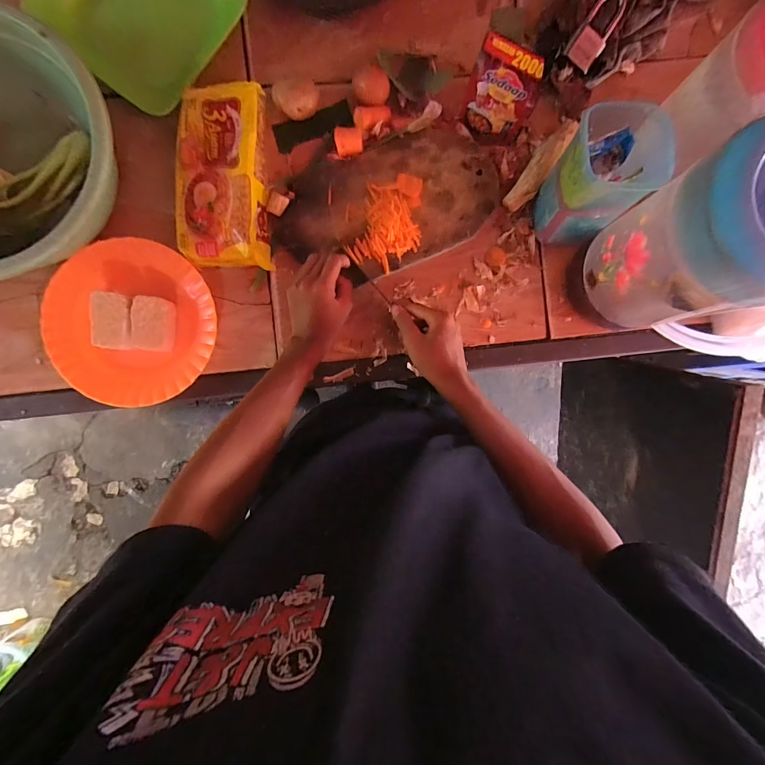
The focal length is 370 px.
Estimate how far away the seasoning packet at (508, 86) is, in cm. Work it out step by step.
Edges: (516, 42), (485, 141)
Real span: about 13.7 cm
Span in the image = sqrt((516 - 485)^2 + (141 - 42)^2) = 104 px
Distance from the camera = focal length * real span / span in the image = 370 * 13.7 / 104 = 48.7 cm
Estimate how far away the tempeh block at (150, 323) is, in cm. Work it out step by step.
Edges: (153, 296), (153, 351)
Real span: about 7.3 cm
Span in the image = 351 - 296 = 55 px
Distance from the camera = focal length * real span / span in the image = 370 * 7.3 / 55 = 49.1 cm
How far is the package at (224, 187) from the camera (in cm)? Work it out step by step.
Edges: (216, 84), (225, 267)
Real span: about 24.3 cm
Span in the image = sqrt((225 - 216)^2 + (267 - 84)^2) = 183 px
Distance from the camera = focal length * real span / span in the image = 370 * 24.3 / 183 = 49.1 cm
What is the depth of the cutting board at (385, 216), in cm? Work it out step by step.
Edges: (272, 242), (493, 154)
Real span: about 33.1 cm
Span in the image = sqrt((493 - 272)^2 + (242 - 154)^2) = 238 px
Distance from the camera = focal length * real span / span in the image = 370 * 33.1 / 238 = 51.5 cm
